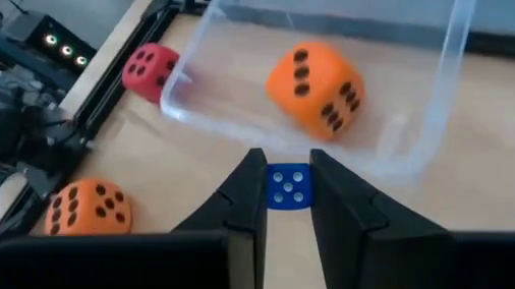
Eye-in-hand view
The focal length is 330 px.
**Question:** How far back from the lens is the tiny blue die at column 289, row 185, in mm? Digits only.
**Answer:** 97

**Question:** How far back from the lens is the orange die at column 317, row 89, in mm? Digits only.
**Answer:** 338

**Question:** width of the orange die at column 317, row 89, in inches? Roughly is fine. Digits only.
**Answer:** 4

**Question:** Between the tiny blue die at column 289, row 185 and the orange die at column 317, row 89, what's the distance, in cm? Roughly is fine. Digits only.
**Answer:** 25

